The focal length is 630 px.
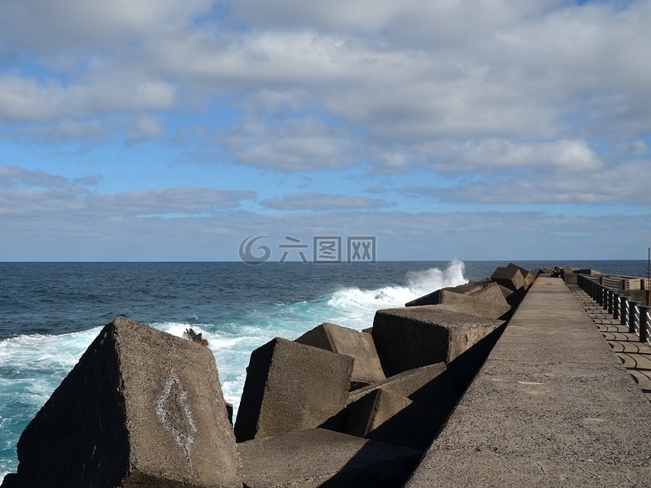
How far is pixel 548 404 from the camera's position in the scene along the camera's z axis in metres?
3.36

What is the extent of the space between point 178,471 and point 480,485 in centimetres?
125

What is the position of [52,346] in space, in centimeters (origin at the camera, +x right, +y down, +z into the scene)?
(-726, 274, 1643)

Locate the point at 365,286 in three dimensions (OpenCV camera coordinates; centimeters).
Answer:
(312, 337, 4942)

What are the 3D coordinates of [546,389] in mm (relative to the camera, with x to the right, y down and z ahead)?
(1292, 856, 3698)

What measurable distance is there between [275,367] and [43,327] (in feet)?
68.2

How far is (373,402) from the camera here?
4114mm

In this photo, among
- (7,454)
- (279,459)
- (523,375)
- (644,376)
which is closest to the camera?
(279,459)

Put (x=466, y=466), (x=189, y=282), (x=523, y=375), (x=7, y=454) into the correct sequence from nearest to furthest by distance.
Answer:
(x=466, y=466) → (x=523, y=375) → (x=7, y=454) → (x=189, y=282)

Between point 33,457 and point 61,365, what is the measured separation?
10663 mm

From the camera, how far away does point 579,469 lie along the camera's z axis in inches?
93.0

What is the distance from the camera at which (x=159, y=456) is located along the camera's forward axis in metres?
2.61

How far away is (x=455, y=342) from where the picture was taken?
611 cm

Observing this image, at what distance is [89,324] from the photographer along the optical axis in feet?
76.3

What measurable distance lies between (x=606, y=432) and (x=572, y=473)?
0.63m

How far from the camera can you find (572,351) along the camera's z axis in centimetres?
508

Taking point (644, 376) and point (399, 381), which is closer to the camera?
point (399, 381)

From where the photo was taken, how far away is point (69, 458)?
116 inches

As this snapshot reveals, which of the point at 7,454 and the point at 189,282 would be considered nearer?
the point at 7,454

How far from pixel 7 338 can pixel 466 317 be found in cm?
1667

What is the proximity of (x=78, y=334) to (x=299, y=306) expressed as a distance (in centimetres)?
1106

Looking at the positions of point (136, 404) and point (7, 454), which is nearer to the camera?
point (136, 404)

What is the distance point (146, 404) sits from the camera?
279 cm
